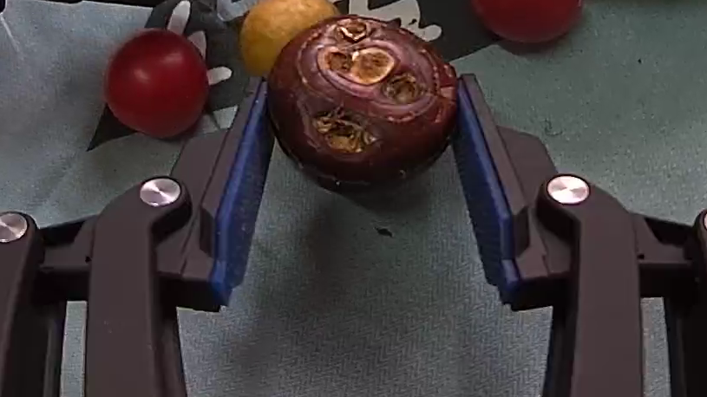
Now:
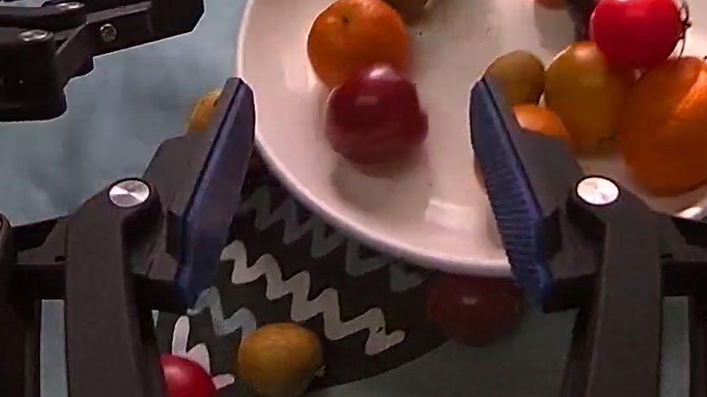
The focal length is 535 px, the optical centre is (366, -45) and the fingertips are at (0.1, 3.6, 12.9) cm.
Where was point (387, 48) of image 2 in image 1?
out of view
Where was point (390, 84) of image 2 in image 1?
out of view
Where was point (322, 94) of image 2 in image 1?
out of view
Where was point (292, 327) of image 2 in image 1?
out of view
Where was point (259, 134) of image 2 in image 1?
out of view
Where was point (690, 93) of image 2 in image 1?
out of view
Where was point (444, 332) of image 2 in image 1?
[489, 31]
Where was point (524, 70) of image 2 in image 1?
out of view
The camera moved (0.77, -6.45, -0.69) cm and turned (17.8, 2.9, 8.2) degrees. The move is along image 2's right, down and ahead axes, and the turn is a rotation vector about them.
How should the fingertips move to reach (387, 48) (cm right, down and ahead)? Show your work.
In image 1: out of view, so can't triangulate
Depth by eye ~ 21.8 cm
Right of the camera = (x - centre x) * depth / focal length = (387 - 366) * 21.8 / 535 = 0.9 cm
Down from the camera = (y - centre y) * depth / focal length = (48 - (-45)) * 21.8 / 535 = 3.8 cm
From the fingertips = (right, down, depth) - fingertips = (0.9, 3.8, 21.8) - (0.1, 3.6, 12.9) = (0.8, 0.2, 8.9) cm
Would the fingertips close on that exact spot? no
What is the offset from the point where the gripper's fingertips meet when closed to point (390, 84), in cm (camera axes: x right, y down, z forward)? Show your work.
In image 1: out of view, so can't triangulate
Depth by eye ~ 18.8 cm
Right of the camera = (x - centre x) * depth / focal length = (390 - 366) * 18.8 / 535 = 0.8 cm
Down from the camera = (y - centre y) * depth / focal length = (84 - (-45)) * 18.8 / 535 = 4.5 cm
From the fingertips = (right, down, depth) - fingertips = (0.8, 4.5, 18.8) - (0.1, 3.6, 12.9) = (0.7, 0.9, 5.9) cm
Would the fingertips close on that exact spot? no
